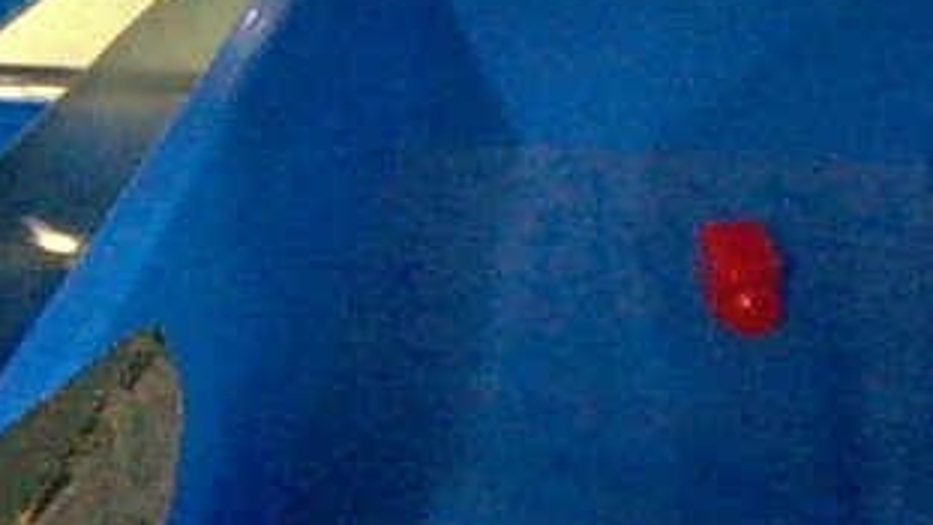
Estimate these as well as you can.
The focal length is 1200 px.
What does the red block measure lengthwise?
around 0.057 meters
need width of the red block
around 0.038 meters
